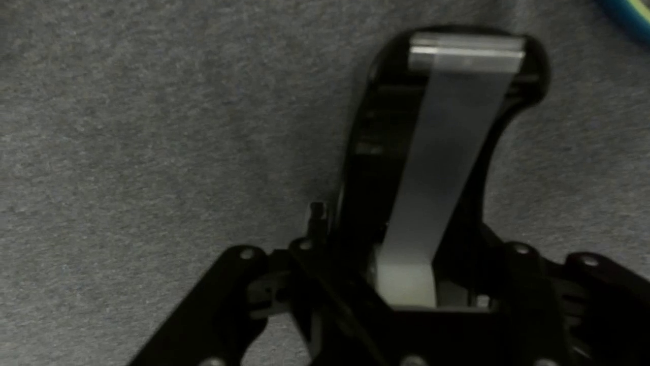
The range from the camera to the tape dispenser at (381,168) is 10.8 cm.
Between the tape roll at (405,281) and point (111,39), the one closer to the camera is the tape roll at (405,281).
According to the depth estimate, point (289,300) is 11.9 cm from the camera.
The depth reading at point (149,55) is 15.3 cm.
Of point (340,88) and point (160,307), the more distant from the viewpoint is point (160,307).
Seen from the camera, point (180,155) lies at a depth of 17.4 cm.
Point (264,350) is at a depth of 23.3 cm.
